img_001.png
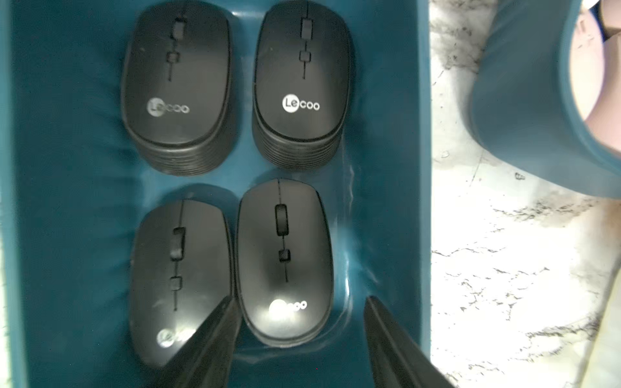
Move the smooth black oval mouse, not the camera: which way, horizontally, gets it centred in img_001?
right
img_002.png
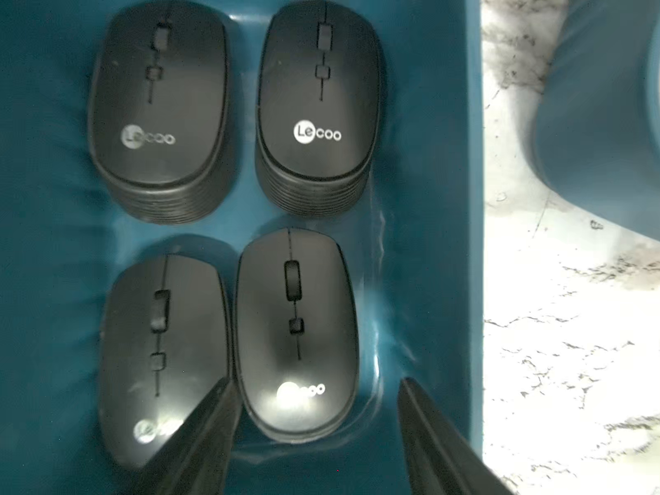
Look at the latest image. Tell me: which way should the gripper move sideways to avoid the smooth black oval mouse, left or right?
right
